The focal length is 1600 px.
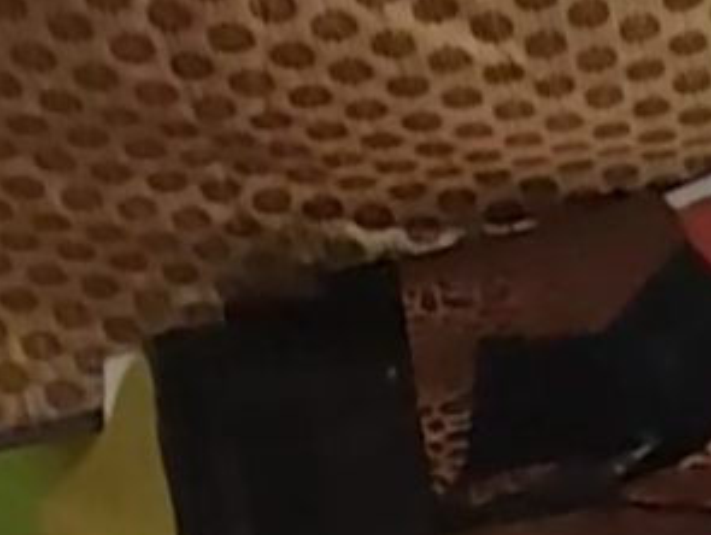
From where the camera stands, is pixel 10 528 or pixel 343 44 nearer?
pixel 343 44

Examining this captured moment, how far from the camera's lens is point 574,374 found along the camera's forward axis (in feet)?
1.93

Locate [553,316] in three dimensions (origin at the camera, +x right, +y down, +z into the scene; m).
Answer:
(0.077, 0.019, 0.620)

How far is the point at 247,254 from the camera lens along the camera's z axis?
0.70m

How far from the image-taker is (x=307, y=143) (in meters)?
0.64

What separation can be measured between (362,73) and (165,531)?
0.598 ft

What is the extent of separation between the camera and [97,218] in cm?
66.8

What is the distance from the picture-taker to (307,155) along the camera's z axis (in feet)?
2.14

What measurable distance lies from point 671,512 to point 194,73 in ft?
0.77

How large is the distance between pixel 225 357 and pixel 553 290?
0.435ft

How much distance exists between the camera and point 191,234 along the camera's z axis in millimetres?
686

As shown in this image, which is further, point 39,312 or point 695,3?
point 39,312

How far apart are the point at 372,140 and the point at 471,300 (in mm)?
76

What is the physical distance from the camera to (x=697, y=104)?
2.090 feet

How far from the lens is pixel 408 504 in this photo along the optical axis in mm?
548

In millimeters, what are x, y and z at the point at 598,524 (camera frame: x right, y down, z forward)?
(82, 87, 536)

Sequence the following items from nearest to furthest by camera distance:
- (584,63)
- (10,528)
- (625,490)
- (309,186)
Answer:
(625,490) < (584,63) < (309,186) < (10,528)

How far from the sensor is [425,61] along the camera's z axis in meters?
0.59

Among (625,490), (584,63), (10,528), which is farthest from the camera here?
(10,528)

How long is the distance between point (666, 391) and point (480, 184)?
150 millimetres

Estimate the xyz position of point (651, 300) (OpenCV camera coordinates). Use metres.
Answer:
(0.116, 0.013, 0.621)

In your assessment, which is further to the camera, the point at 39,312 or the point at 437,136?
the point at 39,312

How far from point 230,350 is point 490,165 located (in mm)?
134
